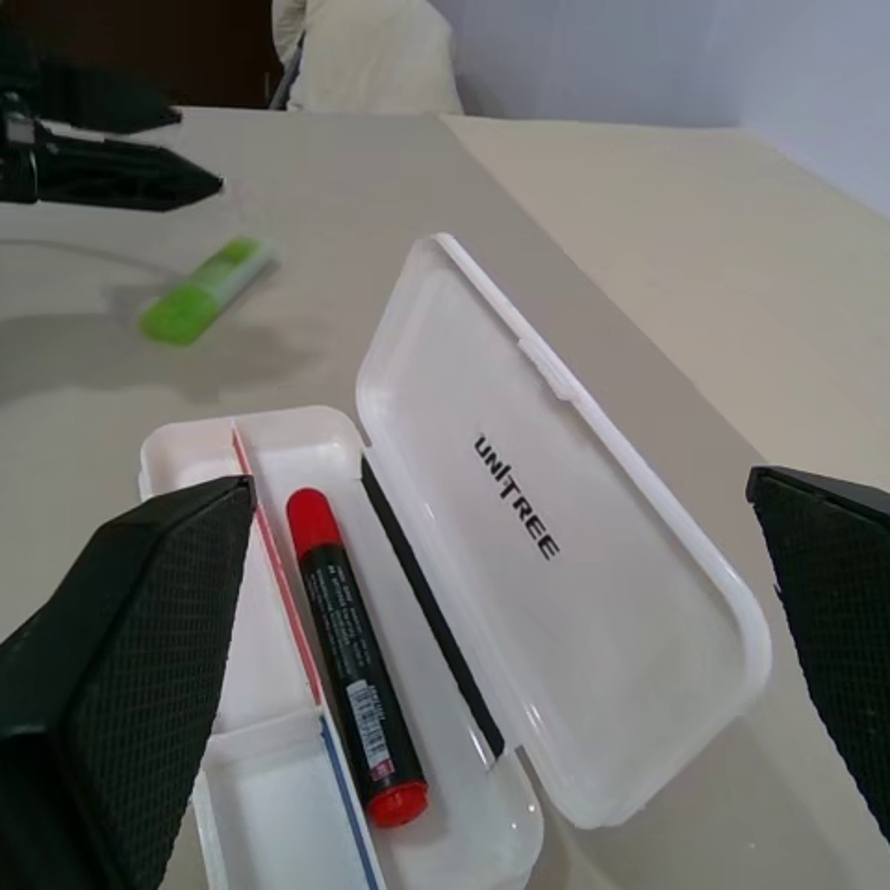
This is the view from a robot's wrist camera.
Input: Which side border of the image, right or left, has less space between it and the lid?
Output: Right
Input: Would the camera flash's light be stronger by the time it reached the lid than at the green marker at pixel (186, 310)?
Output: Yes
Input: A list sorted from nearest to farthest from the camera puts the green marker at pixel (186, 310) before the red marker at pixel (388, 774). Is that order correct or wrong?
Output: Wrong
Input: If this photo were flipped vertically, which side of the red marker at pixel (388, 774) would the lid appear on, right or left?
Output: Right
Input: After rotating the image 180 degrees, does the logo appear to the left of the green marker at pixel (186, 310)?
Output: Yes
Input: If the green marker at pixel (186, 310) is tapped gently on its left side as the camera sees it, so it shifts a bit, are the logo and the green marker at pixel (186, 310) closer together or further apart afterwards?
Output: Closer together
